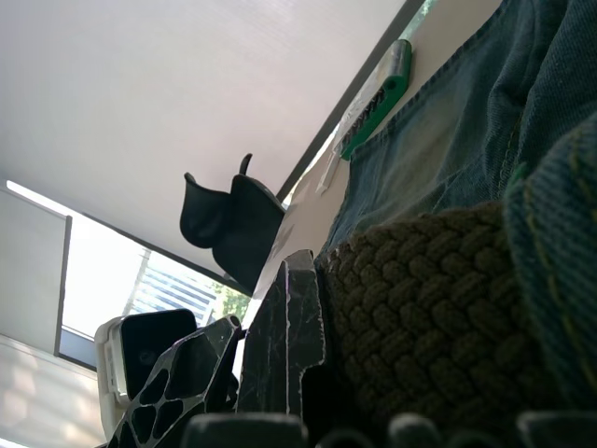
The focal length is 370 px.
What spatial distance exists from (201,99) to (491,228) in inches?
44.73

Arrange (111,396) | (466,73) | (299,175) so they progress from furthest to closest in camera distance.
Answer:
(299,175) > (466,73) > (111,396)

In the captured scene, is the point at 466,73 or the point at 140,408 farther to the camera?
the point at 466,73

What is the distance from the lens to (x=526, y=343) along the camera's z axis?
5.7cm

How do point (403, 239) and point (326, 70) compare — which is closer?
point (403, 239)

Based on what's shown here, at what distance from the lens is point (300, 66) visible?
36.12 inches

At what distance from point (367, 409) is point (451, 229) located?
3.6 cm

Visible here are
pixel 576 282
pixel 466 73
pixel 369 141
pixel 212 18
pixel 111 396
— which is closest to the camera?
pixel 576 282

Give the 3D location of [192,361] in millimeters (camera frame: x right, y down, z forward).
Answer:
(-38, 49, 128)

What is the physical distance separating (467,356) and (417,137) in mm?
325

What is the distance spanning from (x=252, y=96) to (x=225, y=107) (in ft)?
0.353

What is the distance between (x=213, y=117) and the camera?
44.38 inches

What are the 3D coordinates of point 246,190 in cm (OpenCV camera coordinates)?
(-15.5, -9.2, 108.3)

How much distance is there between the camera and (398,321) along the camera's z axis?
2.62 inches

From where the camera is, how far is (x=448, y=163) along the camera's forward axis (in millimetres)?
261

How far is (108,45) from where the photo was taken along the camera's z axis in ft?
3.460

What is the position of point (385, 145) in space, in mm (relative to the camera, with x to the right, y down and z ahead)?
(101, -90, 428)

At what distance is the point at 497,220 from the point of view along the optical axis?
0.069 meters

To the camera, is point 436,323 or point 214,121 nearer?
point 436,323

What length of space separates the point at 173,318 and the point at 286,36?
84.5 cm

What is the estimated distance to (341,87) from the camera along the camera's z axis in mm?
920

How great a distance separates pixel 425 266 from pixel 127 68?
49.44 inches

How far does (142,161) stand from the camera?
1.395 metres
